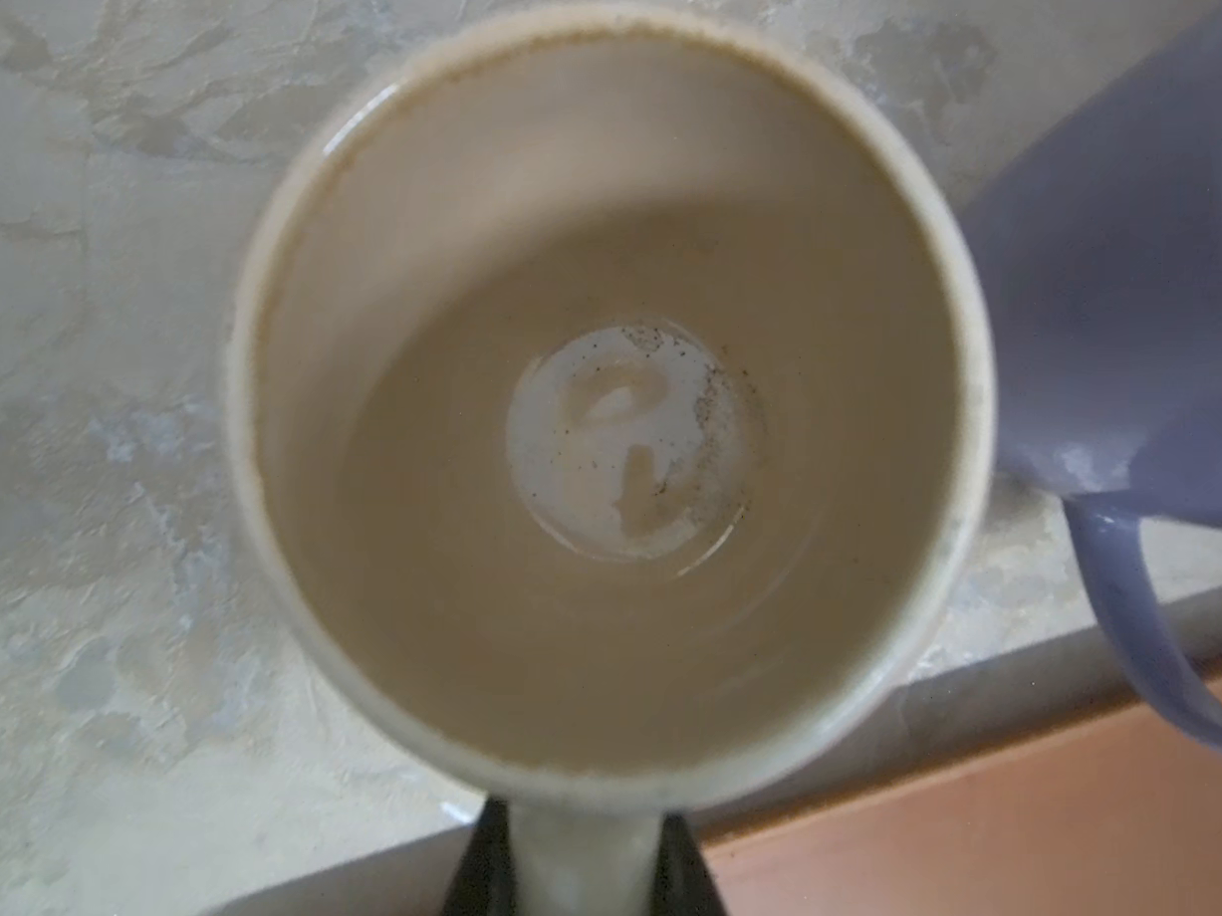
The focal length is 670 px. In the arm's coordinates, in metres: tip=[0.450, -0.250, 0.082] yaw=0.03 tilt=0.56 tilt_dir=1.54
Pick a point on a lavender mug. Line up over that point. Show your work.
Lavender mug: at (1133, 322)
Going straight down, the gripper lands at: (563, 640)
Offset right in the image ≈ 0.090 m
Offset up in the image ≈ 0.060 m
Image right, in the arm's axes = (cos(yaw), sin(yaw)) = (cos(0.03), sin(0.03)) = (1.000, 0.030)
Image up, in the arm's axes = (-sin(yaw), cos(yaw)) = (-0.030, 1.000)
Move = offset right × image right + offset up × image up = 0.090 × (1.000, 0.030) + 0.060 × (-0.030, 1.000) = (0.088, 0.063) m
Goal = tip + move = (0.450, -0.250) + (0.088, 0.063) = (0.538, -0.187) m
Distance to move = √(0.088² + 0.063²) = 0.108 m
Lined up before the move (within 0.02 m)? 0.108 ≥ 0.02, so no
